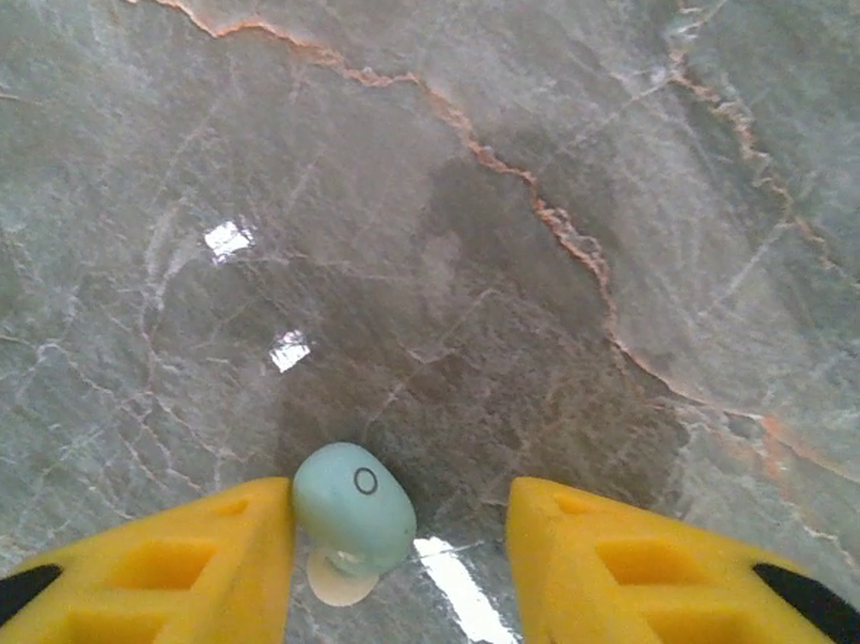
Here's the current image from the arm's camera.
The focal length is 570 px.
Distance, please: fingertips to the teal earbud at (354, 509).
My estimate: 1.2 cm.
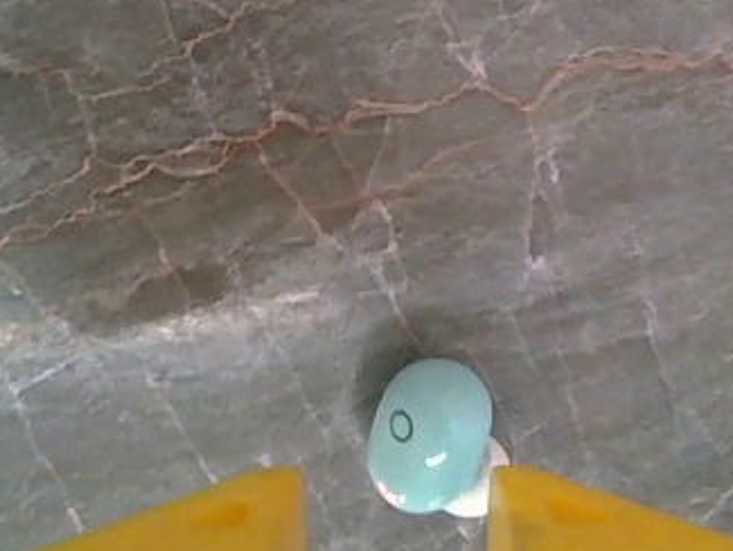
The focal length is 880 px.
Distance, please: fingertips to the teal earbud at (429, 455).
My estimate: 2.5 cm.
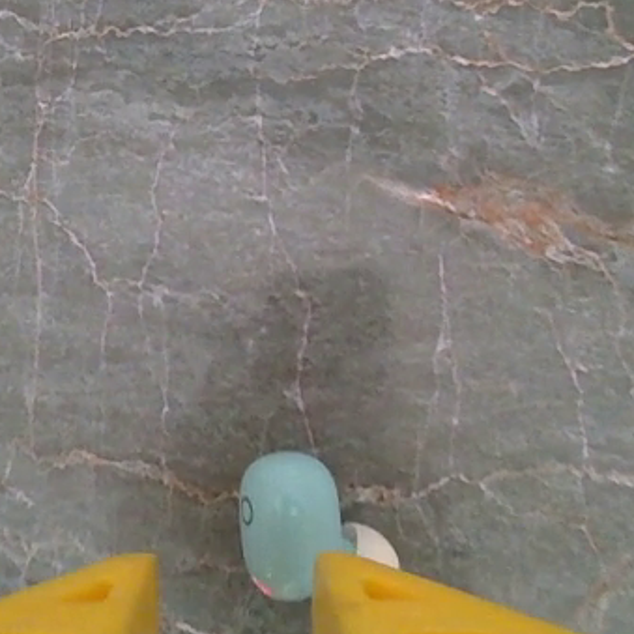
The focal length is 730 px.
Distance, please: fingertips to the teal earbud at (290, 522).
My estimate: 1.4 cm.
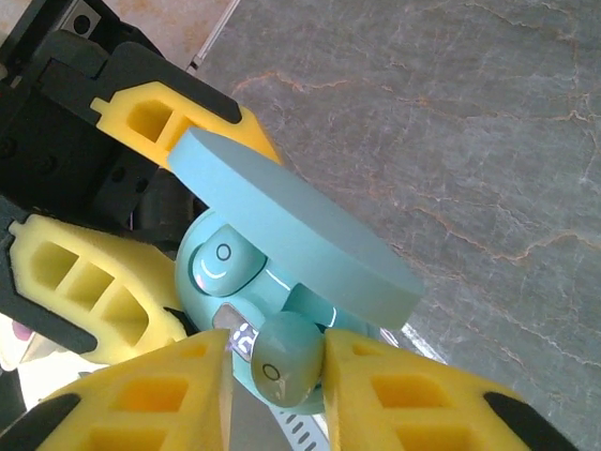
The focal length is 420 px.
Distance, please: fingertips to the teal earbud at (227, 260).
My estimate: 2.4 cm.
